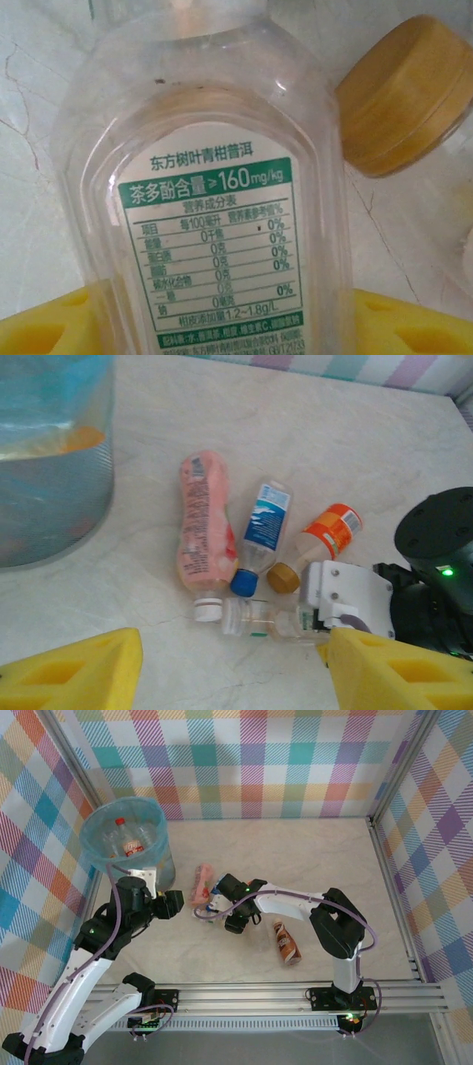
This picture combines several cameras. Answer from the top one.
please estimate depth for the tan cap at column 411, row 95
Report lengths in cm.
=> Approx. 7.8 cm
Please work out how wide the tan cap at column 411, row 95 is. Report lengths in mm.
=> Approx. 37 mm
